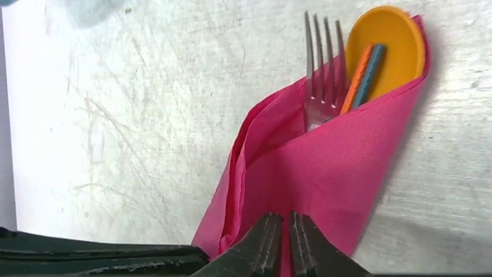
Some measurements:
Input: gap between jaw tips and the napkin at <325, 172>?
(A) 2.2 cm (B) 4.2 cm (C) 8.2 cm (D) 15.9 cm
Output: B
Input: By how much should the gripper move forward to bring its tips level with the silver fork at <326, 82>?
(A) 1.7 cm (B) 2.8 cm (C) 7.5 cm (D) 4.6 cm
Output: C
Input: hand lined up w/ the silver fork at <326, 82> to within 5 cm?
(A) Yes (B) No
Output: A
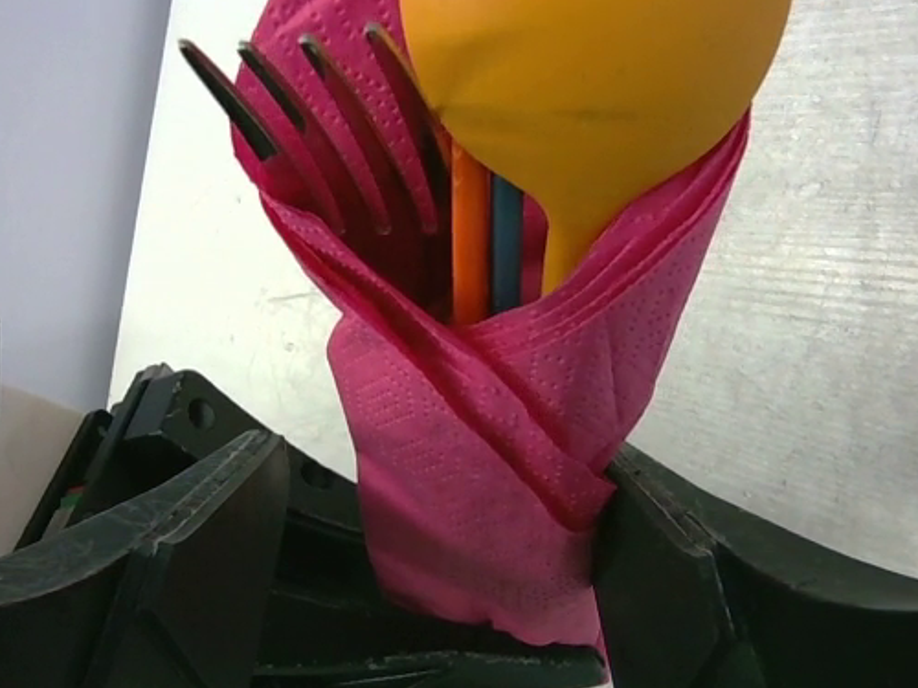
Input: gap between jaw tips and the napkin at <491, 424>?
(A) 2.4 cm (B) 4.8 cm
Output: B
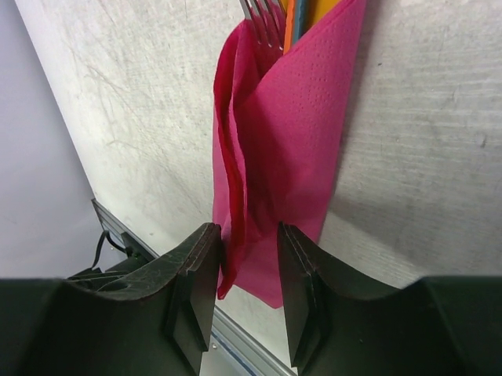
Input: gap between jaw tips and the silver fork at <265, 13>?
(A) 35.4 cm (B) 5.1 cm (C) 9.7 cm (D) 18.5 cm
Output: C
